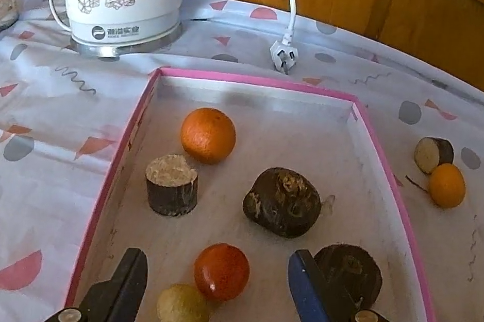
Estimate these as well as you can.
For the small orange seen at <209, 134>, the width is 3.8 cm.
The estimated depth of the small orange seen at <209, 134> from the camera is 21.0 cm.
